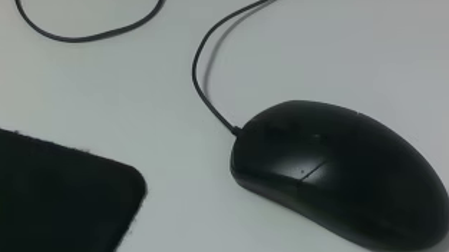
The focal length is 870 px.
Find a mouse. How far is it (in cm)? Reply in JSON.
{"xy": [320, 158], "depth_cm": 42.1}
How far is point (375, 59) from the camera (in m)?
0.504
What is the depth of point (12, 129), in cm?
49.5
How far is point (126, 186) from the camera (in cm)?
46.1
